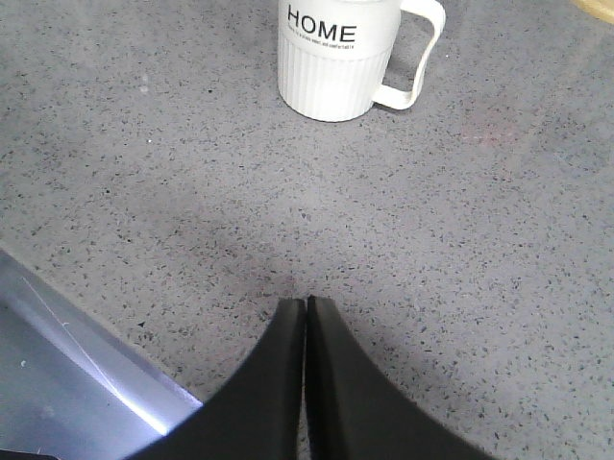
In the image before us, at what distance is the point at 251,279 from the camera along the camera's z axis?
10.14 inches

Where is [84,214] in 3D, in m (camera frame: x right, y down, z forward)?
(-0.128, -0.009, 0.273)

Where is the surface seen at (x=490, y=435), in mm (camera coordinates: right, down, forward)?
(85, 96, 225)

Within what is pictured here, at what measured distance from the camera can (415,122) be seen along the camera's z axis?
34.7cm

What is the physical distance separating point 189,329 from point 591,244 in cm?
24.5

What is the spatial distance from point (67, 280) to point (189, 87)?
0.17 meters

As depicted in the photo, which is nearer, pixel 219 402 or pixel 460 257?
pixel 219 402

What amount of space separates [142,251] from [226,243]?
46 millimetres

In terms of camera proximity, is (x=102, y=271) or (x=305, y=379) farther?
(x=102, y=271)

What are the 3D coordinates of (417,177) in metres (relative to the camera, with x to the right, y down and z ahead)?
(0.074, -0.035, 0.316)

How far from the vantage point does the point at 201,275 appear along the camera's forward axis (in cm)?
25.7

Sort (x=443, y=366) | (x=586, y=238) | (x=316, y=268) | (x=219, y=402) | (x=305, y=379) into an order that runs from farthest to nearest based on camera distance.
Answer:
(x=586, y=238) → (x=316, y=268) → (x=443, y=366) → (x=305, y=379) → (x=219, y=402)

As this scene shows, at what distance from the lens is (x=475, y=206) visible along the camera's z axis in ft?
1.00

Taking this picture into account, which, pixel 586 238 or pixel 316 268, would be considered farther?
pixel 586 238

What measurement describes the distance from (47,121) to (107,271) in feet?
0.42

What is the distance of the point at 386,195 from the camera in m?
0.30

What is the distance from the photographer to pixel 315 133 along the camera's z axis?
33.1cm

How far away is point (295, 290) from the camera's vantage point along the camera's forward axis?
25.7cm

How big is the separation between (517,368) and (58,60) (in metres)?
0.36

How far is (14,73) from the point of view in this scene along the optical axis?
33.4cm

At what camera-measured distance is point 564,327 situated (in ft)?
0.85

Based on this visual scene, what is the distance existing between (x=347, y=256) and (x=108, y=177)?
0.506 ft

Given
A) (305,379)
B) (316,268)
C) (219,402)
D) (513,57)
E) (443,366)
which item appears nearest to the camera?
(219,402)
